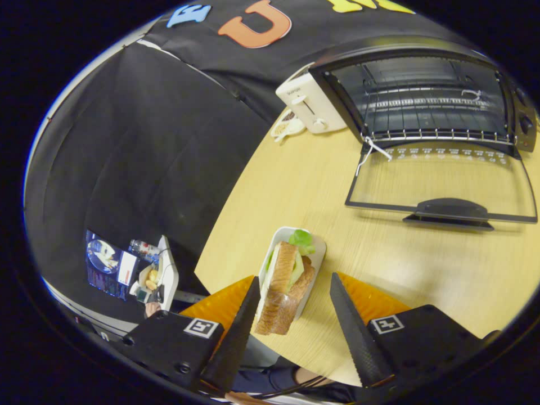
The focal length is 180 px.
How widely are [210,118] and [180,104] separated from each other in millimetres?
180

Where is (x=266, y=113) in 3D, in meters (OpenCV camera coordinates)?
(-0.028, -0.447, 0.726)

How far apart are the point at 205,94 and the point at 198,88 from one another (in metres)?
0.05

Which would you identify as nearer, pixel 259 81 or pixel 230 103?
pixel 259 81

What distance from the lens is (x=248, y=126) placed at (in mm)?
857

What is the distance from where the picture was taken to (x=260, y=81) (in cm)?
55.6

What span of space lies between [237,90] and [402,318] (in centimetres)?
87.2

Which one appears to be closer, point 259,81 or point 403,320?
point 403,320

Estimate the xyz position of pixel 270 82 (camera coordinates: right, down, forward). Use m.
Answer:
(-0.016, -0.511, 0.544)

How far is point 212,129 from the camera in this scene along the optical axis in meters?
0.79

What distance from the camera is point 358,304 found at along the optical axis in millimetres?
80

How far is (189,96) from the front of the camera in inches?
25.95

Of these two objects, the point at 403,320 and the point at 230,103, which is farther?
the point at 230,103

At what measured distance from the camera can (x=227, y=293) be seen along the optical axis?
113 millimetres

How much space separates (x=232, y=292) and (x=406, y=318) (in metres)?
0.11

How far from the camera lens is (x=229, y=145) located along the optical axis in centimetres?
86.6

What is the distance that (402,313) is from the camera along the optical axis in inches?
2.15
